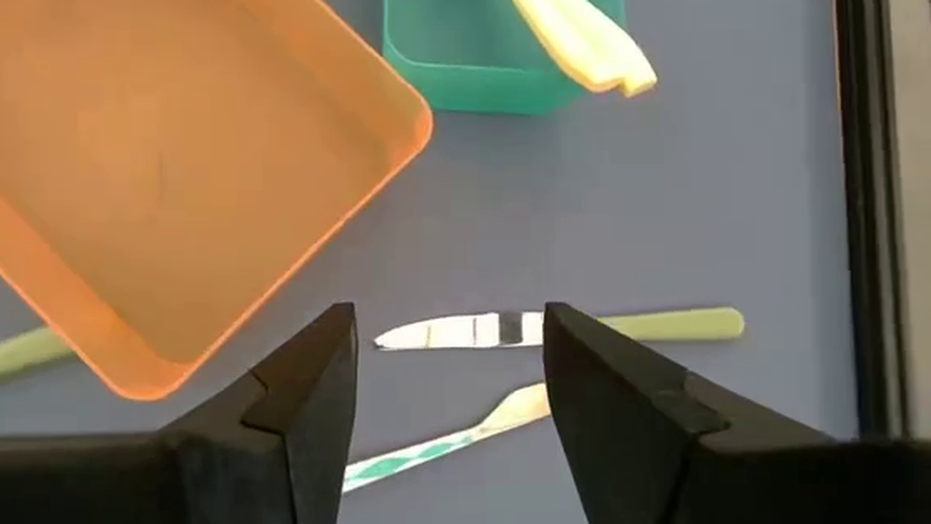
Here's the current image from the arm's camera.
Which side of the image would the green-handled knife at (674, 326) move toward on its way to the fork at (447, 441), the left or the right? left
Considering only vertical motion in the image, which direction moves the gripper toward the fork at (447, 441)? down
Considering only the image's vertical axis, to reach the green-handled knife at (674, 326), which way does the fork at (447, 441) need to move? up
